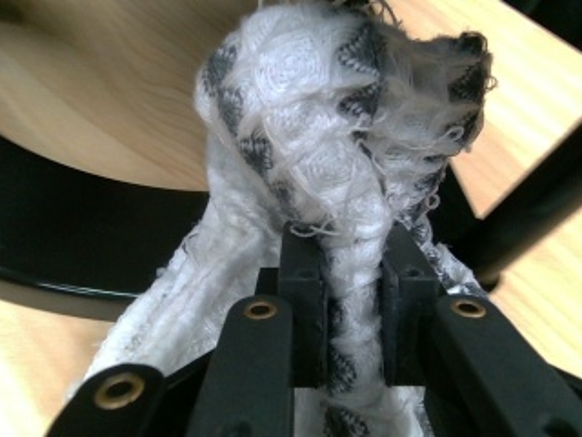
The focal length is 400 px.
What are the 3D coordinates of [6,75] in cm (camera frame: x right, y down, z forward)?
(-10.8, -5.4, 15.4)

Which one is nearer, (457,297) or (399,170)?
(457,297)

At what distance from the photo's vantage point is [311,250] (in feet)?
0.268

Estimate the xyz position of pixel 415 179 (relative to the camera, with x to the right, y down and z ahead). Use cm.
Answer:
(3.0, -0.9, 9.3)

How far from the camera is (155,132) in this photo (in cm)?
15.3

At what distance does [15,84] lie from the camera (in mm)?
152

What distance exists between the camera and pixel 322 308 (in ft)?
0.247

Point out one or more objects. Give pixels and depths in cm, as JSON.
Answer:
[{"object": "white cloth", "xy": [341, 182], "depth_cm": 8.0}]

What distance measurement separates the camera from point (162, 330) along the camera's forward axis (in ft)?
0.272

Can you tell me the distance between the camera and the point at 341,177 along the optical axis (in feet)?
0.263

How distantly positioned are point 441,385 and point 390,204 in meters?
0.042

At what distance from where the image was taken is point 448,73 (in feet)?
0.273

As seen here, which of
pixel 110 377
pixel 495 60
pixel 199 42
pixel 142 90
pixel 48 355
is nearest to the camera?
pixel 110 377

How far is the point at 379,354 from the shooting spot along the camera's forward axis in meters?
0.080

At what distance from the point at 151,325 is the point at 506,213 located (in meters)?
0.098

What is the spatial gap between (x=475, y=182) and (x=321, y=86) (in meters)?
0.126

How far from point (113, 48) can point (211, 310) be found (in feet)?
0.473

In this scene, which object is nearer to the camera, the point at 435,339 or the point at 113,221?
the point at 435,339
